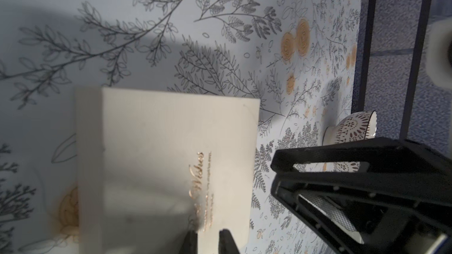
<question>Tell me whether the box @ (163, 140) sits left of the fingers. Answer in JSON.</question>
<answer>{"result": true}</answer>
